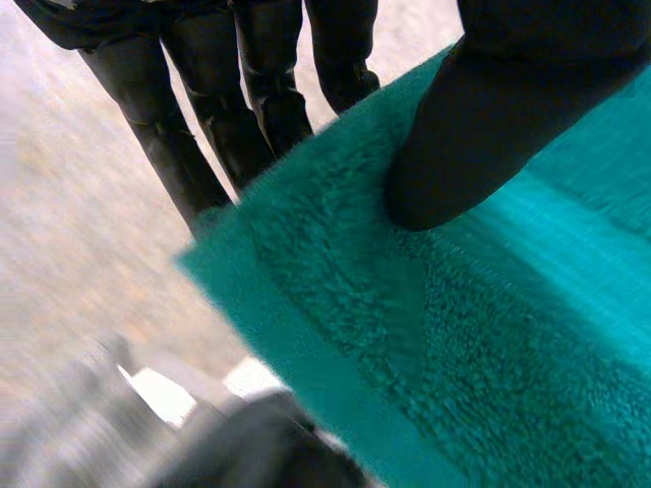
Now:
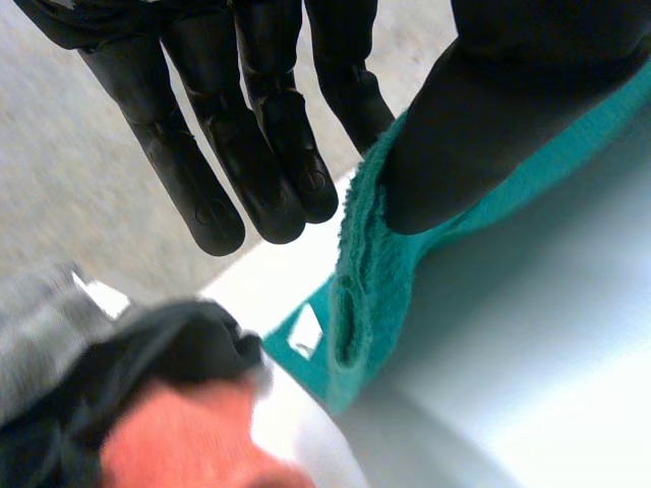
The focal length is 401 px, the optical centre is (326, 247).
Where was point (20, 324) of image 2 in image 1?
[58, 439]
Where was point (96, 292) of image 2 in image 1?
[148, 385]
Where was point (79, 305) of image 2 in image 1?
[129, 406]
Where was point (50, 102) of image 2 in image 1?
[94, 155]
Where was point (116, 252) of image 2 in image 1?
[164, 313]
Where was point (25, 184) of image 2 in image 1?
[69, 245]
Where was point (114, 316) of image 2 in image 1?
[176, 422]
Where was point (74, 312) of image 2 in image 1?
[124, 417]
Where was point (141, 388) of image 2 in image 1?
out of view
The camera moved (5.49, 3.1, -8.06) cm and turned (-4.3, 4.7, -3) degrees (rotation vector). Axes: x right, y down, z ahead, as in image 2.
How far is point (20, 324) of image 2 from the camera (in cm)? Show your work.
In image 1: (58, 439)
Lens distortion: small
With the camera's turn undone = (58, 439) rotated by (4.3, -4.7, 3) degrees = (8, 398)
Disparity in y = 398 - 324 = 74 px
Pixels from centre = 398 - 247 = 151 px
Depth = (focal length × move down - pixels from centre × move ahead) / disparity = (401 × 3.1 - 151 × (-8.06)) / 74 = (1243.1 - (-1217.06)) / 74 = 2460.16 / 74 = 33.2 cm
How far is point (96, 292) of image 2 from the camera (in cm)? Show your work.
In image 1: (148, 385)
Lens distortion: small
With the camera's turn undone = (148, 385) rotated by (4.3, -4.7, 3) degrees = (105, 347)
Disparity in y = 347 - 292 = 55 px
Pixels from centre = 347 - 247 = 100 px
Depth = (focal length × move down - pixels from centre × move ahead) / disparity = (401 × 3.1 - 100 × (-8.06)) / 55 = (1243.1 - (-806)) / 55 = 2049.1 / 55 = 37.3 cm
